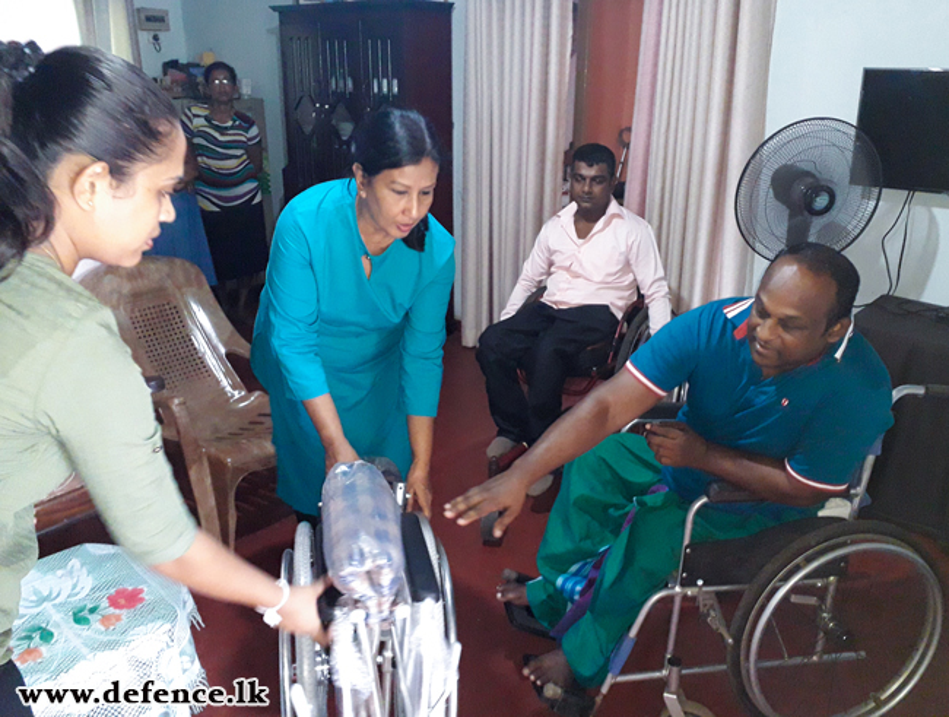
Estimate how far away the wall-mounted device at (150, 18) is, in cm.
495.5
